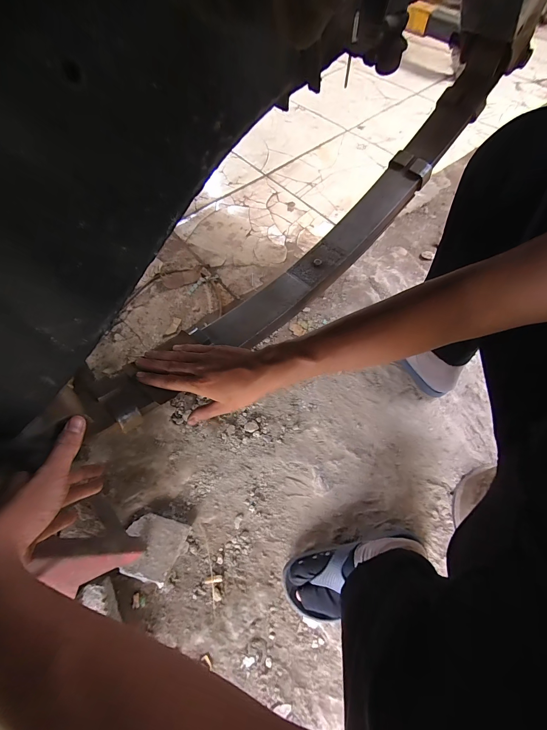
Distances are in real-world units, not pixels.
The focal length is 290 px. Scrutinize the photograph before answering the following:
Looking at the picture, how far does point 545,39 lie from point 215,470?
86.78 inches

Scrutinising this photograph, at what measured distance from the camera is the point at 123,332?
749mm

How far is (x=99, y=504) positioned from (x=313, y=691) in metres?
0.475

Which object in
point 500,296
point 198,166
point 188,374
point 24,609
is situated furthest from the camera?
point 188,374

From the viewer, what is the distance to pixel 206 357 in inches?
14.62

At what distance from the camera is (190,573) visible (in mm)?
543

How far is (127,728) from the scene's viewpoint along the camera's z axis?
0.125 metres

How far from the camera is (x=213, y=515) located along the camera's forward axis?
573 mm

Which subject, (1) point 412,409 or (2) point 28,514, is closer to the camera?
(2) point 28,514

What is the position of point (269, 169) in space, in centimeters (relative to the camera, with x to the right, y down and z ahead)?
(-1.5, -72.6, 107.0)

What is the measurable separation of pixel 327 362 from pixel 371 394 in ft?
1.197

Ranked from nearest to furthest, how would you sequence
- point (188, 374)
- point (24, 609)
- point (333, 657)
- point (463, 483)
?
1. point (24, 609)
2. point (188, 374)
3. point (333, 657)
4. point (463, 483)

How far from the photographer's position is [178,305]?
0.784 meters

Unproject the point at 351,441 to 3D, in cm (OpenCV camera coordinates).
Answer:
(16.6, 16.3, 61.5)

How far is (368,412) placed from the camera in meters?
0.639

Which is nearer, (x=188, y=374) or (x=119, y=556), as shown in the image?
(x=188, y=374)

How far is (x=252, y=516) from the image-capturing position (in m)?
0.574

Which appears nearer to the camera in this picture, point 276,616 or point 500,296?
point 500,296

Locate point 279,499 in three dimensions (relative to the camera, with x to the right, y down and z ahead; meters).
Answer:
(0.012, 0.272, 0.582)

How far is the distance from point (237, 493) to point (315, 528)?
0.549ft

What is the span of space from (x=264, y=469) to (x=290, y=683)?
1.094ft

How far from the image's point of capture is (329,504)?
0.568m

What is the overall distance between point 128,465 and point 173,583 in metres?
0.236
